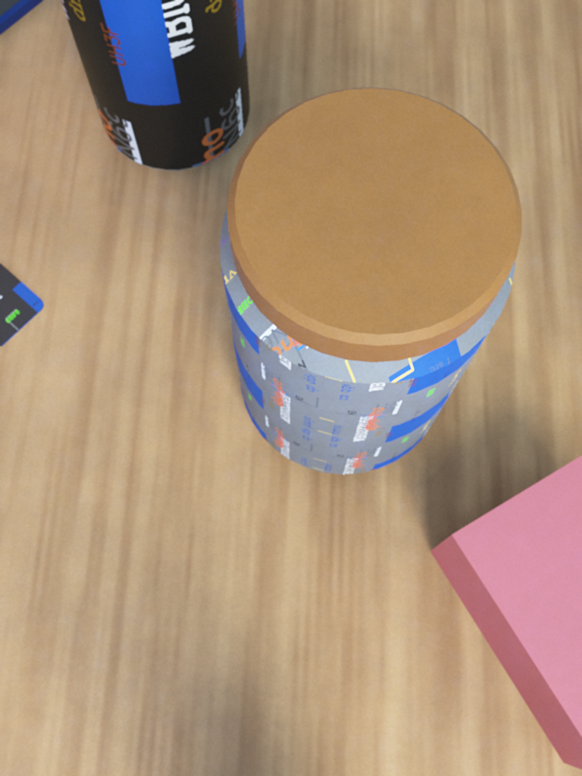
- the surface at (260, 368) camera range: 231 mm
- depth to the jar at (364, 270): 192 mm
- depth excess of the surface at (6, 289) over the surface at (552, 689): 87 mm
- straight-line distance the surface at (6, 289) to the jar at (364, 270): 195 mm
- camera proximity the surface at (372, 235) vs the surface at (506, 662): the surface at (372, 235)
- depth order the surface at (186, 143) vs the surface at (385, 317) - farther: the surface at (186, 143)
